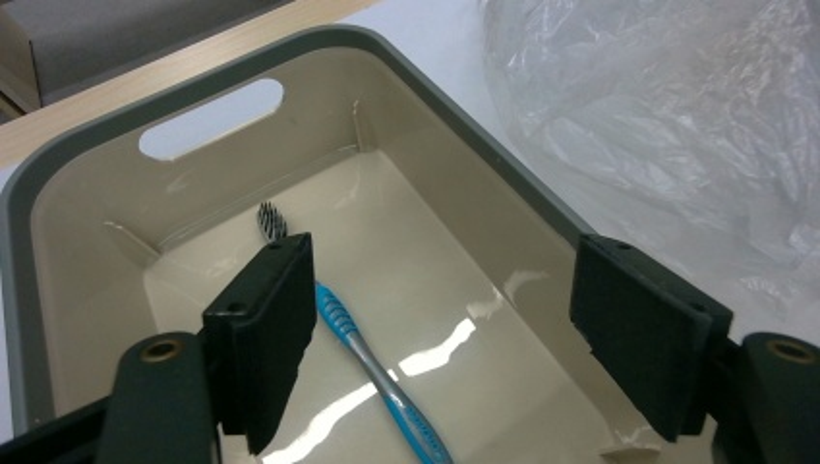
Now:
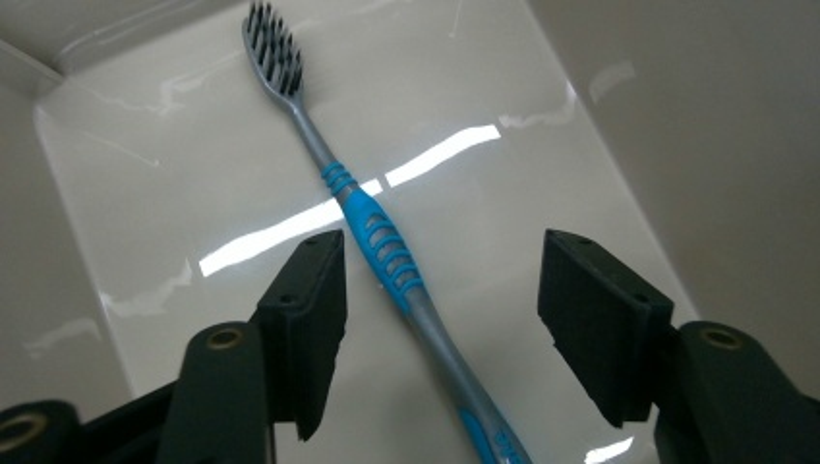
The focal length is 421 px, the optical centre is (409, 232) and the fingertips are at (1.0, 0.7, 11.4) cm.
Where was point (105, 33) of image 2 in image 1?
[184, 230]
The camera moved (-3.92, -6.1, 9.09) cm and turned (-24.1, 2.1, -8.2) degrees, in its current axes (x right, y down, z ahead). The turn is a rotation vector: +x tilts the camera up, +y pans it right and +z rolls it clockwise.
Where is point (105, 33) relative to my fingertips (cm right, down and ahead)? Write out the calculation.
Same point in image 1: (184, 230)
Lens distortion: small
Corrected for the turn = (184, 230) rotated by (24.1, -2.1, 8.2) degrees = (152, -1)
Shift in x = 152 - 105 = 47 px
Pixels from centre = 152 - 409 = -257 px
Depth = (focal length * move right - pixels from centre * move ahead) / shift = (421 * (-3.92) - (-257) * 9.09) / 47 = (-1650.32 - (-2336.13)) / 47 = 685.81 / 47 = 14.6 cm
Right of the camera ≈ -10.7 cm
Down from the camera ≈ -7.0 cm
From the fingertips = (right, down, depth) - fingertips = (-10.7, -7.0, 14.6) - (1.0, 0.7, 11.4) = (-11.7, -7.7, 3.2) cm
Between the fingers? no
